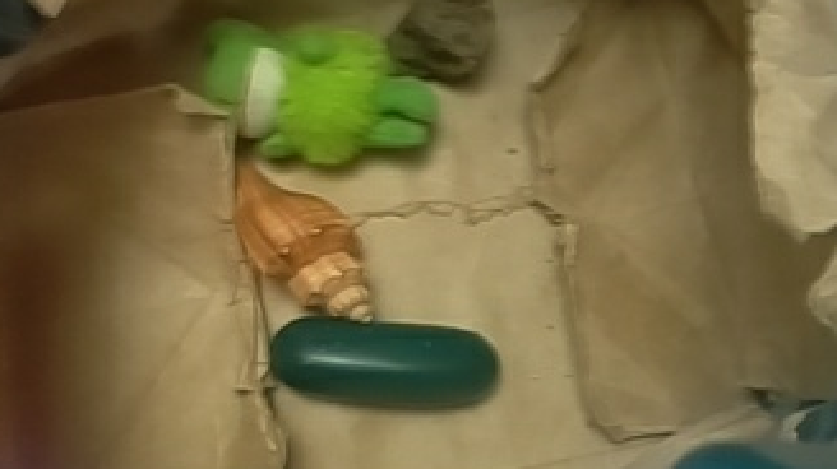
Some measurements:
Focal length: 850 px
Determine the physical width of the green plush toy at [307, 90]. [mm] 44 mm
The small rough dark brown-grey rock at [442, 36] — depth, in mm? 269 mm
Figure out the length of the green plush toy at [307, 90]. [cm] 7.4 cm
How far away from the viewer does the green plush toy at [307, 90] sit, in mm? 264 mm
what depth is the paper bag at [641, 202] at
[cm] 28.3 cm
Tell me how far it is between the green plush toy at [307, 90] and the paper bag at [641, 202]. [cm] 12.0 cm
